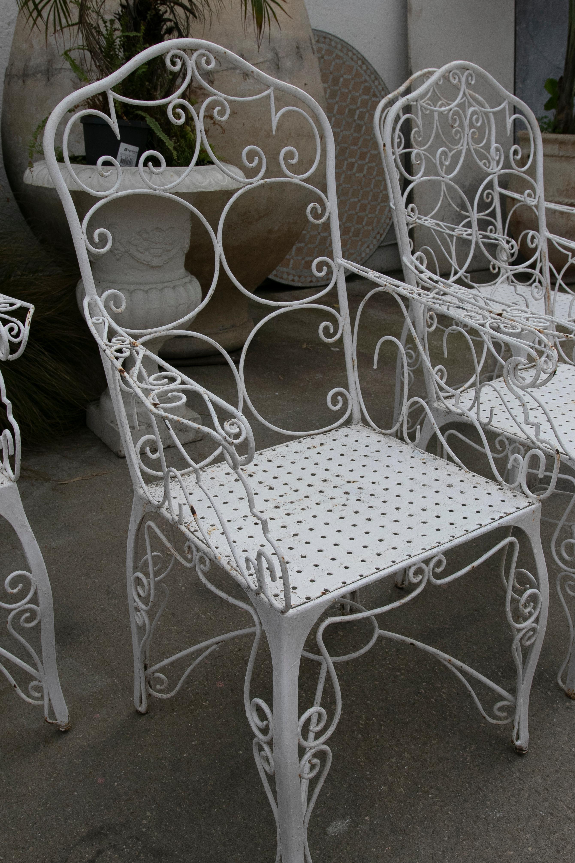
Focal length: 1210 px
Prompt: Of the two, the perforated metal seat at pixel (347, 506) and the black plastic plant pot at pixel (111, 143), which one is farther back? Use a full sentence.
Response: Of the two, the perforated metal seat at pixel (347, 506) and the black plastic plant pot at pixel (111, 143), the farther is the black plastic plant pot.

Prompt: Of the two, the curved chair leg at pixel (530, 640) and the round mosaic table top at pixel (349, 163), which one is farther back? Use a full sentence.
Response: Of the two, the curved chair leg at pixel (530, 640) and the round mosaic table top at pixel (349, 163), the farther is the round mosaic table top.

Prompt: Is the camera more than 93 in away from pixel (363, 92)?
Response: Yes

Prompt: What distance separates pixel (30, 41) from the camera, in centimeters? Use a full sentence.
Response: The depth of pixel (30, 41) is 298.1 cm.

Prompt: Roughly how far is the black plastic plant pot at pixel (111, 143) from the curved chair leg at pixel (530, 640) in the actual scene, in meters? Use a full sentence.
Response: distance from the black plastic plant pot at pixel (111, 143) to the curved chair leg at pixel (530, 640) is roughly 1.373 m

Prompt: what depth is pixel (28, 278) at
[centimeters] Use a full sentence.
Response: From the lens, pixel (28, 278) is about 282.0 cm away.

